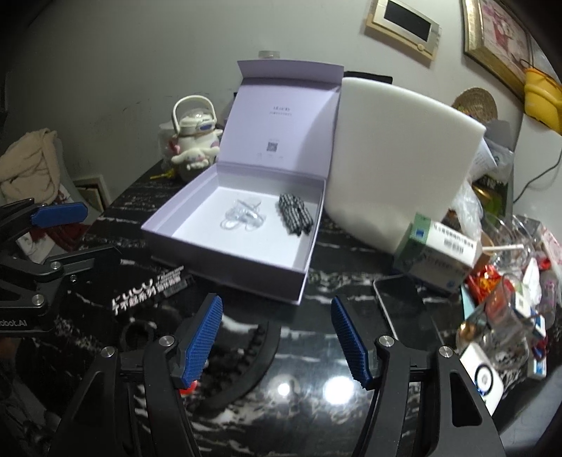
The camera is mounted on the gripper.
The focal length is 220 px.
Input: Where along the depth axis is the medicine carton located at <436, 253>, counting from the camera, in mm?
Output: 233 mm
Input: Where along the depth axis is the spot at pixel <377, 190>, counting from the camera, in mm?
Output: 291 mm
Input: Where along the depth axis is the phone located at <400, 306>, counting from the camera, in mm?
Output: 240 mm
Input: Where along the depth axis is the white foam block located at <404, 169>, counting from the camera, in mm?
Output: 243 mm
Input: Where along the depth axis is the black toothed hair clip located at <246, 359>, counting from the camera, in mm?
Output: 181 mm
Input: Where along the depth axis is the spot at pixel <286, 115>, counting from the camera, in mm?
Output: 376 mm
